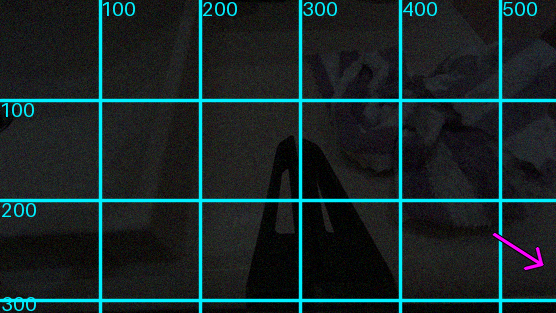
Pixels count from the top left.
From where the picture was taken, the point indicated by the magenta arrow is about 20 centimeters away.
